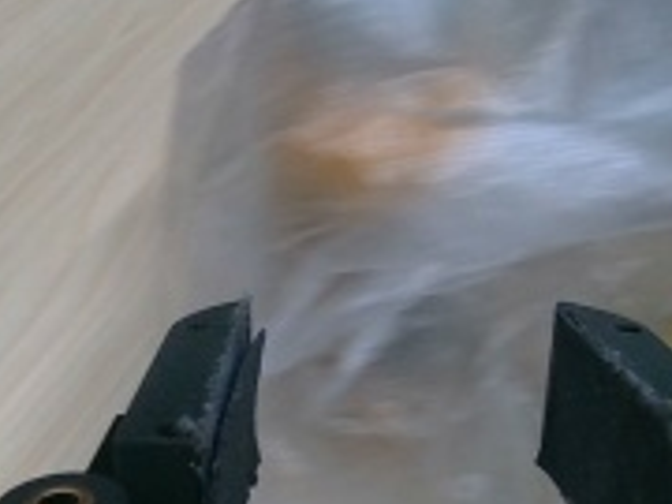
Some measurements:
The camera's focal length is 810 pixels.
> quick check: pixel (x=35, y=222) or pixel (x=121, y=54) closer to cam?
I'd say pixel (x=35, y=222).
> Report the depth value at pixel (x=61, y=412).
Estimated at 285 mm.
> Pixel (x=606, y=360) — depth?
Close to 87 mm.
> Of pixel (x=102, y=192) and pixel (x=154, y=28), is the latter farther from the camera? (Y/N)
Y
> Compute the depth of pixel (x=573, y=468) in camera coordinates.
95 mm or so.
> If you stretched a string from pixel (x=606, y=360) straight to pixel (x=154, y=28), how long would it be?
Approximately 403 mm.
